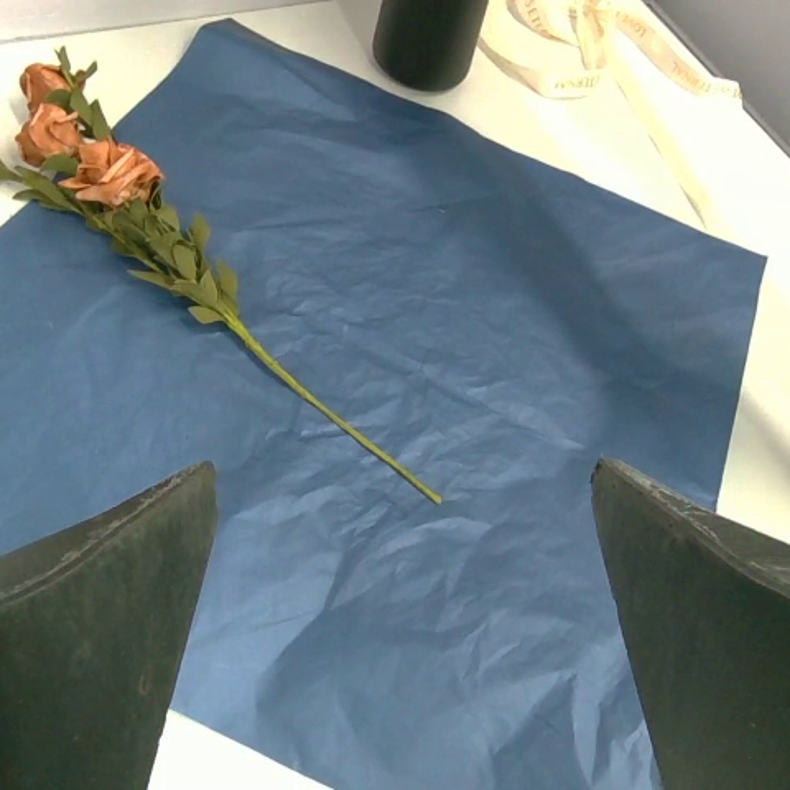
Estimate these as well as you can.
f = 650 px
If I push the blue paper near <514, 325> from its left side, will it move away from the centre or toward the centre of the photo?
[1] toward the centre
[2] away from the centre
2
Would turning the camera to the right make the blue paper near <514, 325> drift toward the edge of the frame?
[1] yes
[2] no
2
